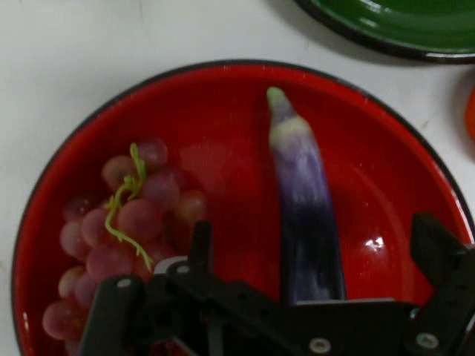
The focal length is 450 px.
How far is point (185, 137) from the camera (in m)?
0.255
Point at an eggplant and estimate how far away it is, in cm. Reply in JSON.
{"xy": [306, 216], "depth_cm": 22.0}
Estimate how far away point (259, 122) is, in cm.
24.8
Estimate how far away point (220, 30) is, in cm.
26.4
